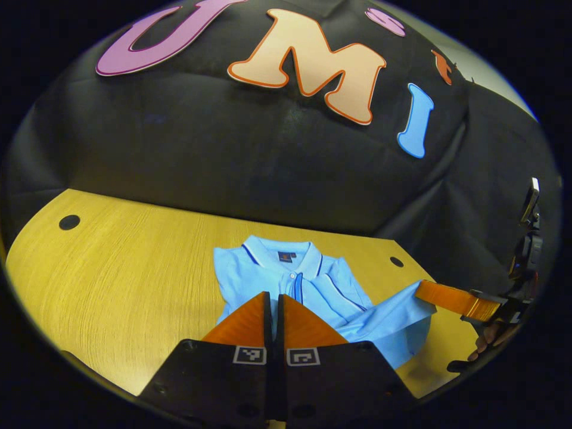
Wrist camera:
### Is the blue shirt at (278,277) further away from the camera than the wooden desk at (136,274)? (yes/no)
yes

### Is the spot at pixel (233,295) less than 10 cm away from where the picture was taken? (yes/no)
no

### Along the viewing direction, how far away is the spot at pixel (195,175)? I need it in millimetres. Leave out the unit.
336

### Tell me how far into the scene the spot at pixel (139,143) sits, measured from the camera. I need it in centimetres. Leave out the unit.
25.8

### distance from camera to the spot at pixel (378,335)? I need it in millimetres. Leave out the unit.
161

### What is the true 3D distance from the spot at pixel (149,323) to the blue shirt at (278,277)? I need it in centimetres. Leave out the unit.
19.9

